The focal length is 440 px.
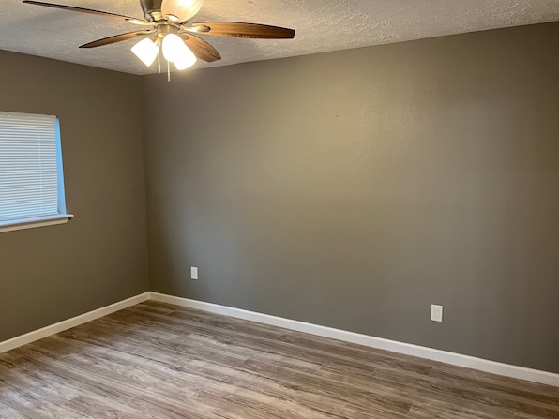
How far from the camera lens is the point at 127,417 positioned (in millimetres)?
2539

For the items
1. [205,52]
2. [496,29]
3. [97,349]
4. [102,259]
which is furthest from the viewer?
[102,259]

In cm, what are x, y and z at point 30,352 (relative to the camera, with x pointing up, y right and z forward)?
(-109, -190, 336)

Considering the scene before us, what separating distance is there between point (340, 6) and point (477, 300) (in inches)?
83.6

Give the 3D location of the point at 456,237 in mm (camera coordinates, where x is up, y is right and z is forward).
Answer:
(-195, 1226, 3079)

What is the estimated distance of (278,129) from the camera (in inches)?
145

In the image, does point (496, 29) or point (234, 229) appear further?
point (234, 229)

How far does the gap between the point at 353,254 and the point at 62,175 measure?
99.1 inches

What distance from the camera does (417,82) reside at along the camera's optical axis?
310 cm

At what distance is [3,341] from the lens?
336 centimetres

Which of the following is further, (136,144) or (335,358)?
(136,144)

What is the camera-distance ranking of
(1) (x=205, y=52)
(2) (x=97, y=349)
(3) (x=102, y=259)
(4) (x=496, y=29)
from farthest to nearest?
(3) (x=102, y=259) → (2) (x=97, y=349) → (4) (x=496, y=29) → (1) (x=205, y=52)

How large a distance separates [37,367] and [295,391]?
1.84 meters

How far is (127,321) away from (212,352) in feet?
3.48

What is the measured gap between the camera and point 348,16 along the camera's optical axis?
8.19 feet

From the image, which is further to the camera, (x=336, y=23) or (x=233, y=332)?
(x=233, y=332)

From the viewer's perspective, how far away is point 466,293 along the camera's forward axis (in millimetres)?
3089

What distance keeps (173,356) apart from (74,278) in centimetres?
125

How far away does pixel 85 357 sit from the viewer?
3.28 m

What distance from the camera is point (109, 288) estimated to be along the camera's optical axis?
4192mm

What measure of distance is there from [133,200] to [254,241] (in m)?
1.36

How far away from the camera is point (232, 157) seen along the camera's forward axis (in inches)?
155

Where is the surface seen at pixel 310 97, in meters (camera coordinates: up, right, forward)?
(0.89, 0.25, 3.50)
